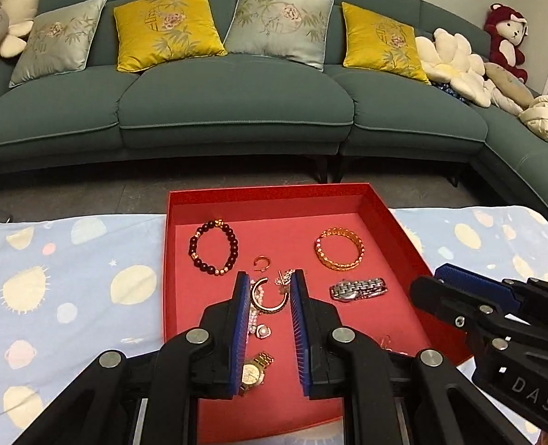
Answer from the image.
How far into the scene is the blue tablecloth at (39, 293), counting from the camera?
I'd say 218 millimeters.
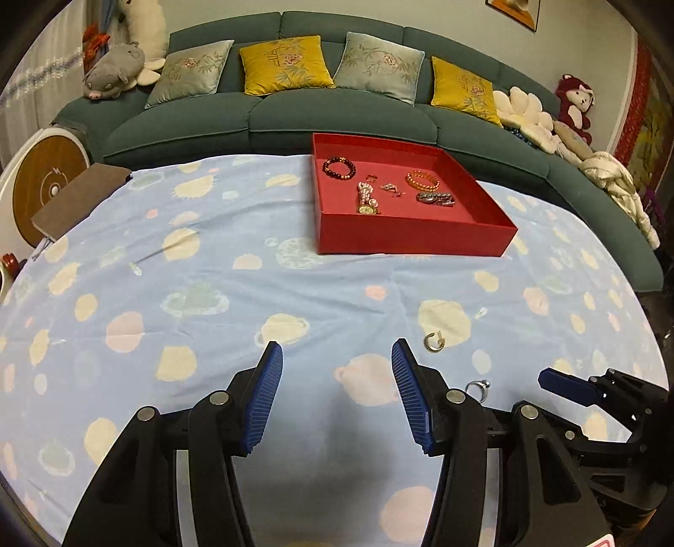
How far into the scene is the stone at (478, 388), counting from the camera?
I'd say 180 millimeters.
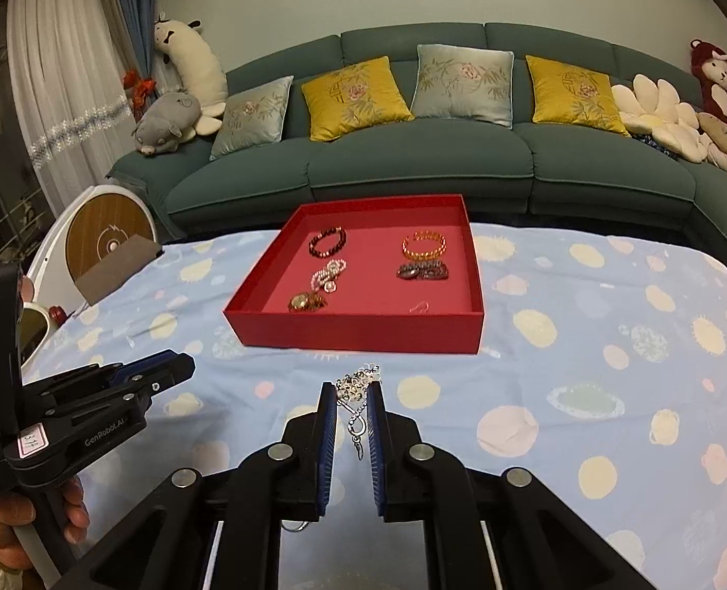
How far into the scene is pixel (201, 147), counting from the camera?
I'd say 1307 millimeters.
